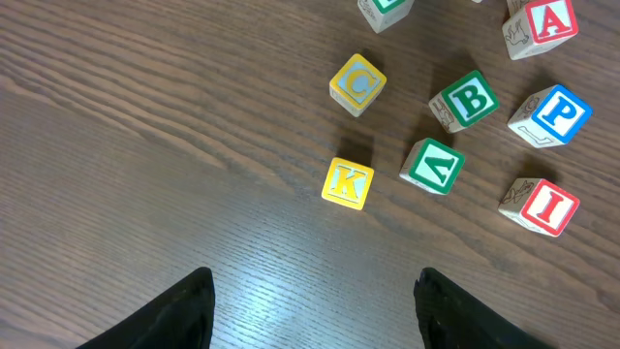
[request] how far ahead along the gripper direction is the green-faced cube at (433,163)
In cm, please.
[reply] 12.6 cm.
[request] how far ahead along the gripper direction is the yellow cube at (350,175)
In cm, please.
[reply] 12.5 cm.
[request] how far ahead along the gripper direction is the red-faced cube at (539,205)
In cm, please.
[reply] 10.9 cm.
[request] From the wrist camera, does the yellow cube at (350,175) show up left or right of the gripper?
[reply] I'd say right.
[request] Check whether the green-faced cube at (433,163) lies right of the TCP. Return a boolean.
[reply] true
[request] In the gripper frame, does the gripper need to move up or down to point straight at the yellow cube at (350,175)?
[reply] In the gripper's frame, pointing straight at the yellow cube at (350,175) requires the gripper to move down.
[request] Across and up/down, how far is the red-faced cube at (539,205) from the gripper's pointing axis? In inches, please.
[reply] Go 6.0 in to the right and 1.5 in down.
